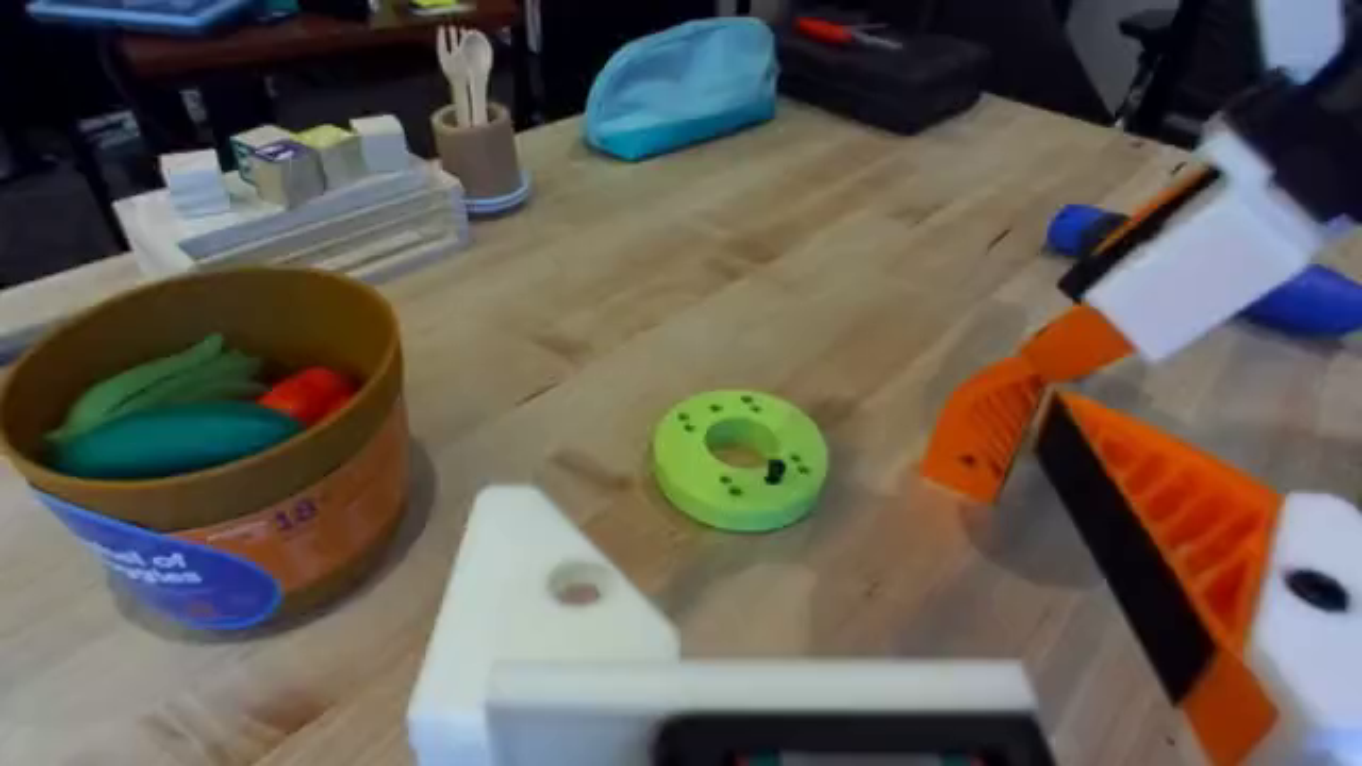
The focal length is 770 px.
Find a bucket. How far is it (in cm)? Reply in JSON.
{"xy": [239, 541], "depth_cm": 27.2}
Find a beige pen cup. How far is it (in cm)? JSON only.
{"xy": [479, 158], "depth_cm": 57.9}
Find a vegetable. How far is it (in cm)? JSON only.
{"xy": [173, 439], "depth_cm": 26.3}
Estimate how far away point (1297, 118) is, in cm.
24.6
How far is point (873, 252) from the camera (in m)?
0.594
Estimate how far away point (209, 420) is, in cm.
26.7
